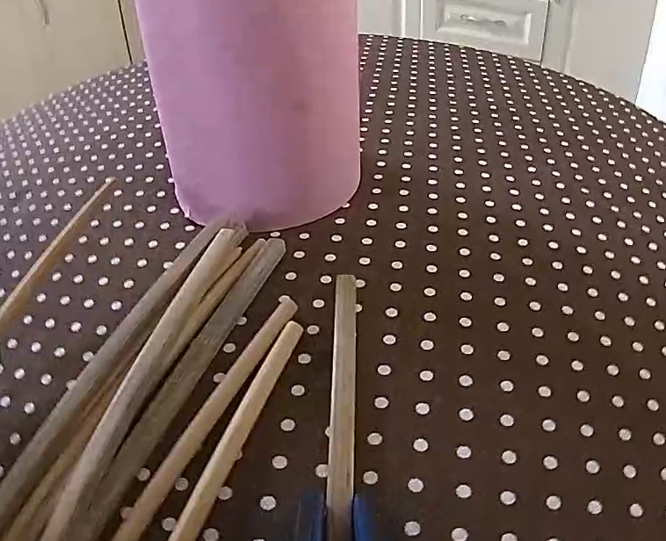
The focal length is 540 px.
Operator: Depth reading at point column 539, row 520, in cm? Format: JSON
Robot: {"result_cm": 12}
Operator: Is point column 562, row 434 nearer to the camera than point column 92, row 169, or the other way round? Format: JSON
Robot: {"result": "point column 562, row 434"}
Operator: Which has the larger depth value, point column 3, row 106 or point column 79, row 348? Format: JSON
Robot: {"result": "point column 3, row 106"}
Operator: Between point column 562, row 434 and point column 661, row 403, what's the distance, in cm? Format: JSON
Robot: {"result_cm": 4}
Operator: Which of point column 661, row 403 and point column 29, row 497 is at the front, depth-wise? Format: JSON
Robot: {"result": "point column 29, row 497"}
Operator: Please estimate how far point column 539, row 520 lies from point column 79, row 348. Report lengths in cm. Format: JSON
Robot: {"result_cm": 15}
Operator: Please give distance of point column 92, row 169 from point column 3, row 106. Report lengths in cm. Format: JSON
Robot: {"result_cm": 163}
